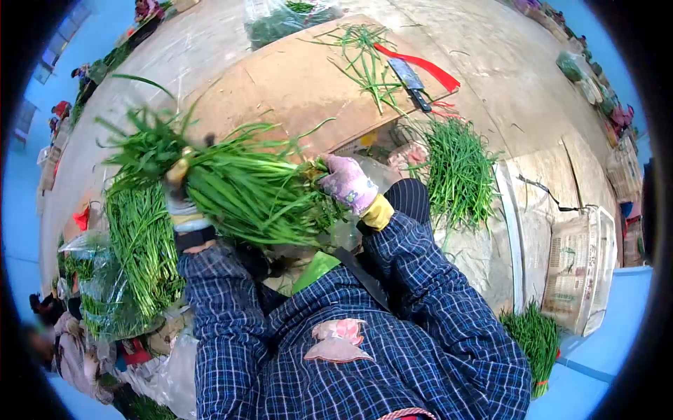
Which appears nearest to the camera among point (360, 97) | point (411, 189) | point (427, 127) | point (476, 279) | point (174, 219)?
point (174, 219)

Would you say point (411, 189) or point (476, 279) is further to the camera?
point (476, 279)

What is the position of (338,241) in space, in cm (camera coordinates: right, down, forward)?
(3.0, 11.0, 80.7)

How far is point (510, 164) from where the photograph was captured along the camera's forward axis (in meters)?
0.851

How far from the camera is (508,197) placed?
2.800 feet

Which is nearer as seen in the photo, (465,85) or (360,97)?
(360,97)

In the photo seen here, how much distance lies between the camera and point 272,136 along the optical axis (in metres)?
0.580

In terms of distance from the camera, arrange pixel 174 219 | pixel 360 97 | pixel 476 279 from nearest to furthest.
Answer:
1. pixel 174 219
2. pixel 360 97
3. pixel 476 279

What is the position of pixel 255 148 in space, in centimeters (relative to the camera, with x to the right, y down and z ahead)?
(-14.6, -12.5, 38.6)

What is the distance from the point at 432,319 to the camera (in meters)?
0.274

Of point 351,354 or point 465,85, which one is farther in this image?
point 465,85

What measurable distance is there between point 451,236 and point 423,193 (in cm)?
53.8

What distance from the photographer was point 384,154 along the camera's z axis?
93.3 centimetres

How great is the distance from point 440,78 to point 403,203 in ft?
1.722

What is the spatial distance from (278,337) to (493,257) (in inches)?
40.24

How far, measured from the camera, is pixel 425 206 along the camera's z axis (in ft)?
1.503

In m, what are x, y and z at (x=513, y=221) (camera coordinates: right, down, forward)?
(0.985, 0.047, 0.844)

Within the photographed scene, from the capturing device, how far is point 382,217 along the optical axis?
342 mm

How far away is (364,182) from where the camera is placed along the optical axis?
35.2cm

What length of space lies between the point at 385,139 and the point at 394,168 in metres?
0.161

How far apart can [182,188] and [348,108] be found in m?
0.502

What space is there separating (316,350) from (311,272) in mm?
399

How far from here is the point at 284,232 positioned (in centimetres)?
37.4
